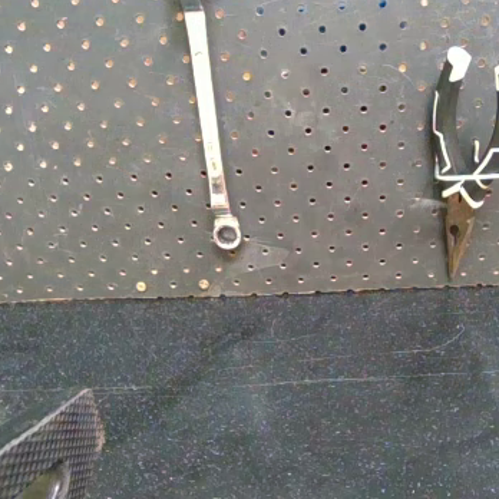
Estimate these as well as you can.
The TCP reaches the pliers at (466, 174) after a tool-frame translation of 9 centimetres to the right, 3 centimetres down and 25 centimetres forward.
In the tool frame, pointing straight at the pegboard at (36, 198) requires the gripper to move down.
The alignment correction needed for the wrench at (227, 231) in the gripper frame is 8 centimetres to the left and 8 centimetres down.
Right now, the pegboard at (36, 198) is 33 centimetres from the gripper tips.
